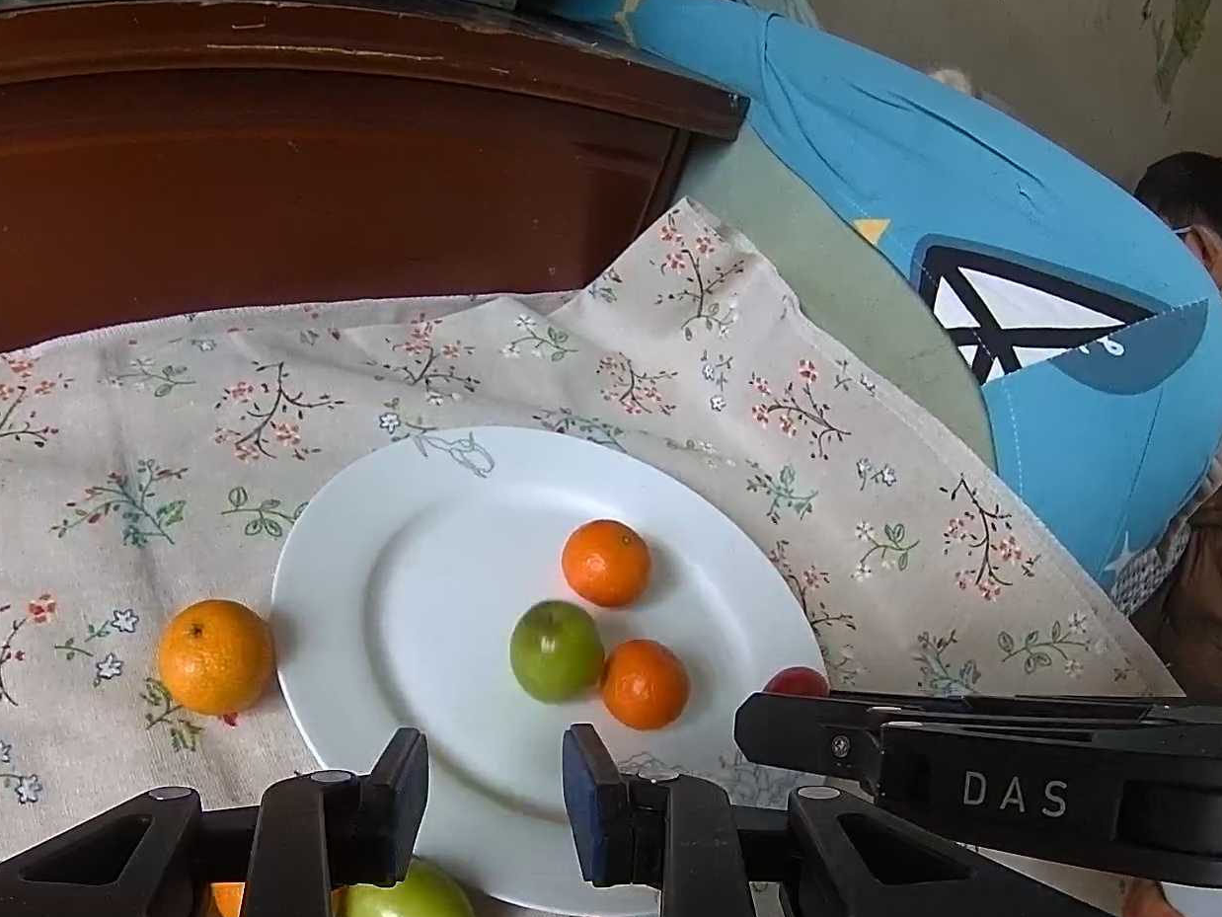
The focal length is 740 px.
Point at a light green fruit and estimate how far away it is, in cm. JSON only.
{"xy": [412, 913], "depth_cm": 16.3}
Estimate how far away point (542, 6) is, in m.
0.453
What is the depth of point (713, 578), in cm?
29.4
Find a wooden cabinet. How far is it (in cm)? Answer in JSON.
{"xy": [204, 183], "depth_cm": 27.1}
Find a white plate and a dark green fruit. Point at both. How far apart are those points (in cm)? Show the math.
White plate: pixel (441, 518), depth ≈ 27.8 cm
Dark green fruit: pixel (555, 651), depth ≈ 22.9 cm
Difference in the image plane ≈ 6.0 cm
Depth difference = 27.8 − 22.9 = 4.9 cm
Distance = √(difference in the image plane² + depth difference²) = √(6.0² + 4.9²) = 7.7 cm
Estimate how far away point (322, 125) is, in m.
0.275
